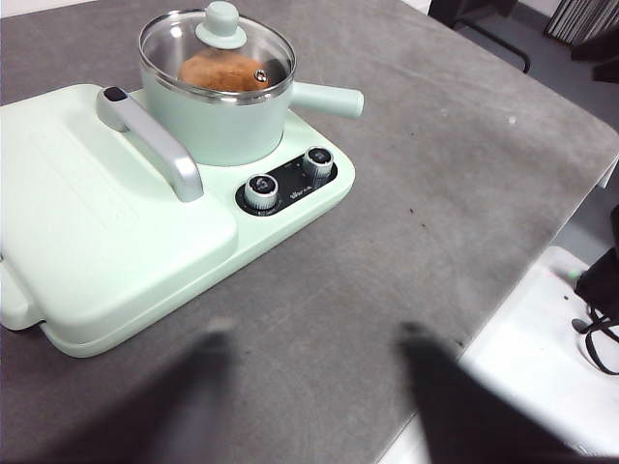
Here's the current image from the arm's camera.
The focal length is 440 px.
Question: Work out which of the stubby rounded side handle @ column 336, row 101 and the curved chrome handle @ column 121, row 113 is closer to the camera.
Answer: curved chrome handle

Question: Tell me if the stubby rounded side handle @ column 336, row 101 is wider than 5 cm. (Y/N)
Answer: N

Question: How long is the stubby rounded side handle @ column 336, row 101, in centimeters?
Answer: 7.9

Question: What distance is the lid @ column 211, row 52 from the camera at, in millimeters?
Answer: 437

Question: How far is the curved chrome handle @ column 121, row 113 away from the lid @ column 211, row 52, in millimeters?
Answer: 110

